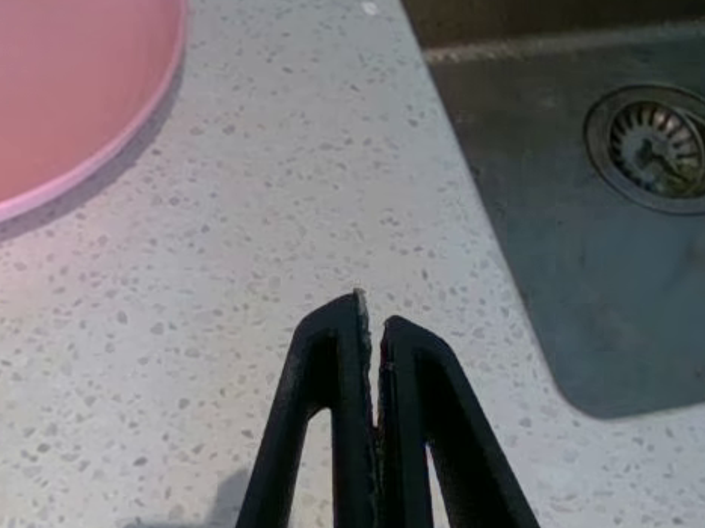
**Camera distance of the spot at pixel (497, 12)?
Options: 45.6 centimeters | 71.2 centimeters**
71.2 centimeters

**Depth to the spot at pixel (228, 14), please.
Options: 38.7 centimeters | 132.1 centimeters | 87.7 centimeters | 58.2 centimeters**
38.7 centimeters

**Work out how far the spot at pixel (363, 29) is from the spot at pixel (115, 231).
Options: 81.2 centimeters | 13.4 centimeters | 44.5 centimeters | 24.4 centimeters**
13.4 centimeters

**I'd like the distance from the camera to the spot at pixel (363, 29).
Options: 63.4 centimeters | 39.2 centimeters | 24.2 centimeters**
39.2 centimeters

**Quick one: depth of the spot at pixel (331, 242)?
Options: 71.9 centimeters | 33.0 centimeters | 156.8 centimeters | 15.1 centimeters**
33.0 centimeters

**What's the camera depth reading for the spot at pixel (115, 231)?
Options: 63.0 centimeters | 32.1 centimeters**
32.1 centimeters

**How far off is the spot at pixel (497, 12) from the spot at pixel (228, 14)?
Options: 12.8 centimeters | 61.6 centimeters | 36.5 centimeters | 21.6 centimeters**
36.5 centimeters

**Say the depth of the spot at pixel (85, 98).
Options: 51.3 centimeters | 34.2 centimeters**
34.2 centimeters

